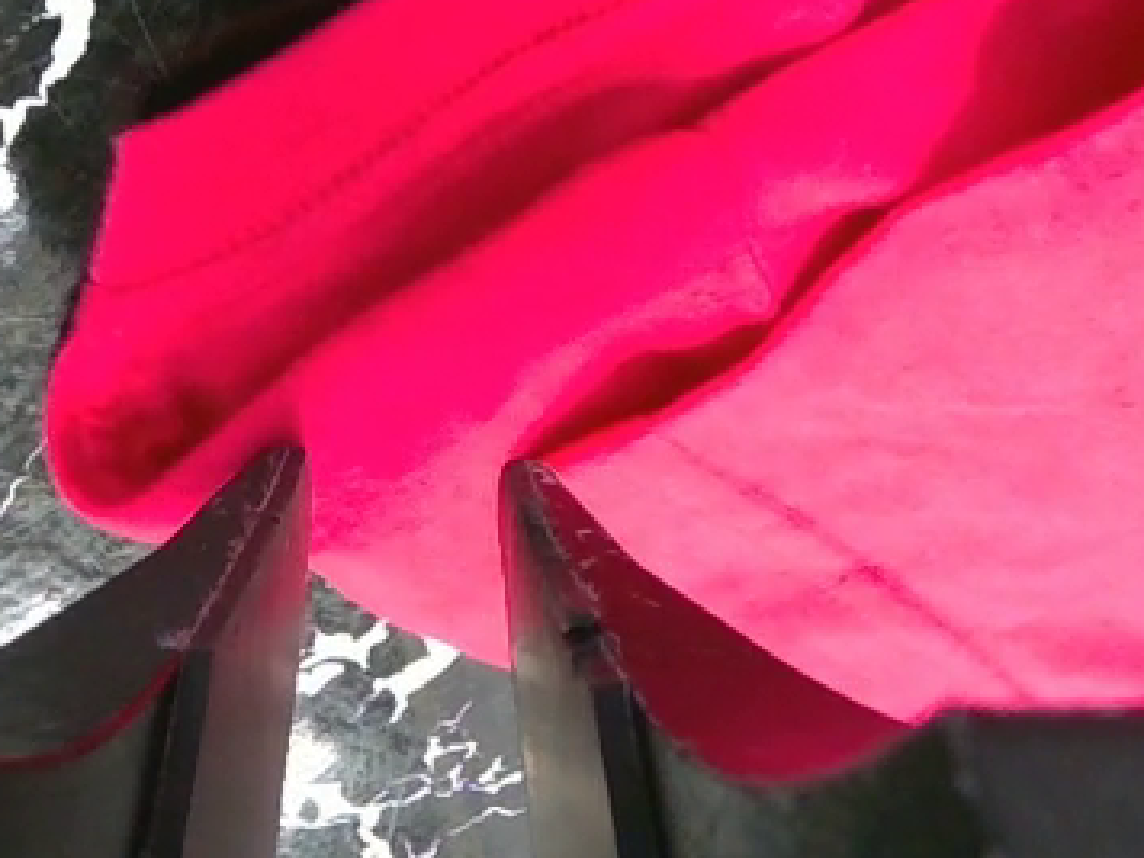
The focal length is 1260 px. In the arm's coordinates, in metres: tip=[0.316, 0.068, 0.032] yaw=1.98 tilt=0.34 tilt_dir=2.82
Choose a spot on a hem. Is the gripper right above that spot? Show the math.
Hem: pixel (351, 384)
Going straight down, the gripper lands at: (386, 441)
Offset right in the image ≈ -0.004 m
Offset up in the image ≈ 0.009 m
Image right, in the arm's axes = (cos(yaw), sin(yaw)) = (cos(1.98), sin(1.98)) = (-0.398, 0.917)
Image up, in the arm's axes = (-sin(yaw), cos(yaw)) = (-0.917, -0.398)
Move = offset right × image right + offset up × image up = -0.004 × (-0.398, 0.917) + 0.009 × (-0.917, -0.398) = (-0.007, -0.007) m
New position = tip + move = (0.316, 0.068) + (-0.007, -0.007) = (0.309, 0.061) m
Distance to move = √((-0.007)² + (-0.007)²) = 0.010 m
Lined up (within 0.02 m)? 0.010 < 0.02, so yes
